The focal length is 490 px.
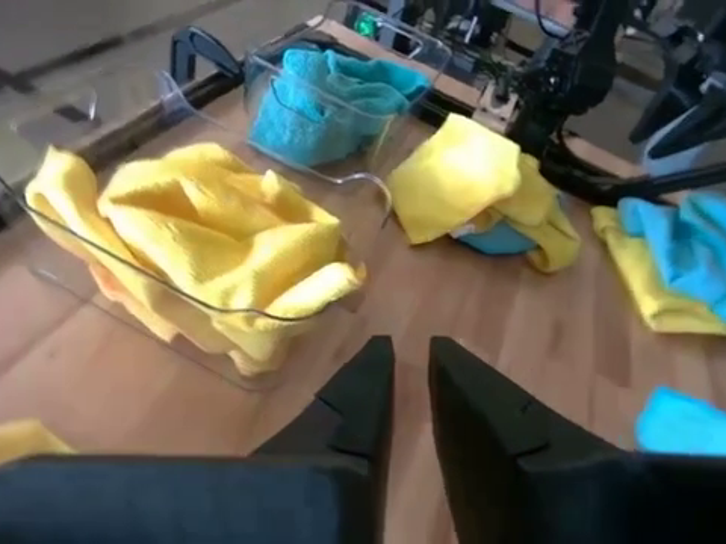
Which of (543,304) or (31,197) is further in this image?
(543,304)

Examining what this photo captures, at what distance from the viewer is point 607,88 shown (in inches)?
22.69

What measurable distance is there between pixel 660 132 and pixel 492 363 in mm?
257

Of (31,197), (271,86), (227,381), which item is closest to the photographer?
(31,197)

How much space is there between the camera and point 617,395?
0.449 meters

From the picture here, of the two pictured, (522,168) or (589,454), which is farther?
(522,168)

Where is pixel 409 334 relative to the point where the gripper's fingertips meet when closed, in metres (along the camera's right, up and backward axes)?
(0.029, -0.035, -0.322)

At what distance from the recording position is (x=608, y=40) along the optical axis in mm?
556

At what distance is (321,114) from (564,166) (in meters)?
0.378

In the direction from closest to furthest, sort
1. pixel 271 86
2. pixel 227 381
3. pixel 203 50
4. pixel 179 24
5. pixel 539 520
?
pixel 539 520 → pixel 227 381 → pixel 271 86 → pixel 203 50 → pixel 179 24

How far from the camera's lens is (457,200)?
0.504 metres

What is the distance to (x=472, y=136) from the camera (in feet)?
1.719

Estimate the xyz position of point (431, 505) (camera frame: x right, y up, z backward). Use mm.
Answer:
(48, -162, -335)

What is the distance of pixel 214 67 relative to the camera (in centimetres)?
61.0

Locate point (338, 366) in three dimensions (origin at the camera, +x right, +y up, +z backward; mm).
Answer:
(-20, -75, -390)

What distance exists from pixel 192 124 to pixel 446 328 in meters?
0.356

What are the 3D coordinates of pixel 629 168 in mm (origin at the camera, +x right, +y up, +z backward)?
(419, 163, -759)

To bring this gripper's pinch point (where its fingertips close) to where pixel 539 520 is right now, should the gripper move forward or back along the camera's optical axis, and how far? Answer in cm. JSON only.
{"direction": "back", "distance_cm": 5.6}

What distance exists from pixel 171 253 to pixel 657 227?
1.782ft

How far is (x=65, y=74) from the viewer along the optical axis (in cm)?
197.6

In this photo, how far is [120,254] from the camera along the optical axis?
1.000 feet

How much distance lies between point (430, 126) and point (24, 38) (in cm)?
218.5

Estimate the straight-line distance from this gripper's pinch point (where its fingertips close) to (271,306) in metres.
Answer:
0.198

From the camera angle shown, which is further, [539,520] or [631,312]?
[631,312]

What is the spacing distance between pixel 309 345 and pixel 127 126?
294 mm

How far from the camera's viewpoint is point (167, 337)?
1.167 ft

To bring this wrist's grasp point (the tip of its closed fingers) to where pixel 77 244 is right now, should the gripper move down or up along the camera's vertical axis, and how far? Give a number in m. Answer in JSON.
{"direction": "up", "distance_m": 0.038}
